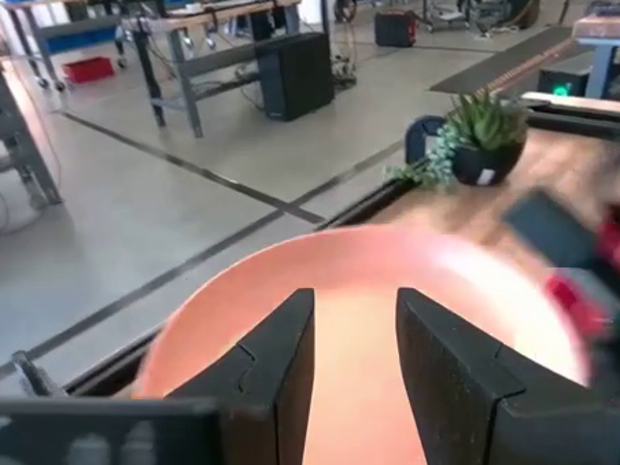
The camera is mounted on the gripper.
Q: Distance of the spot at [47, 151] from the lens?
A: 381.2 cm.
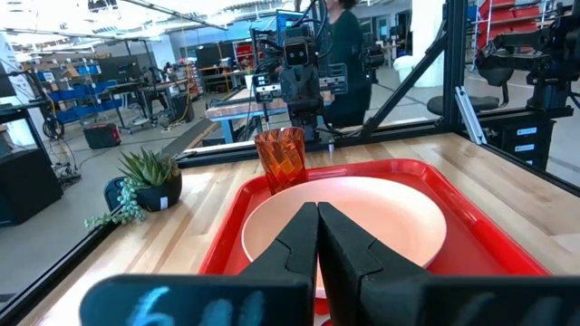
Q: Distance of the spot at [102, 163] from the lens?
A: 426.1 cm.
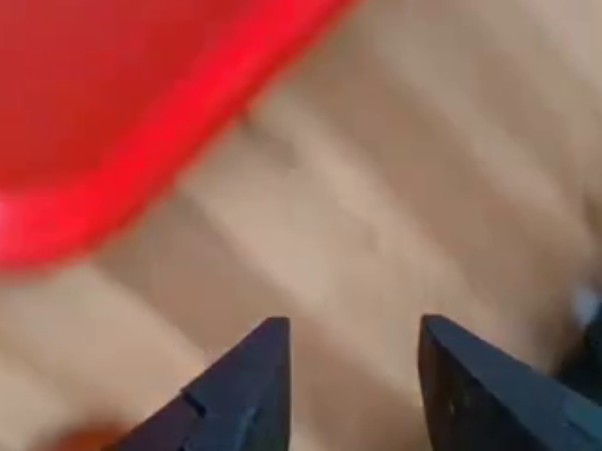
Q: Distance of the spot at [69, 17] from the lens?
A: 20.4 cm.
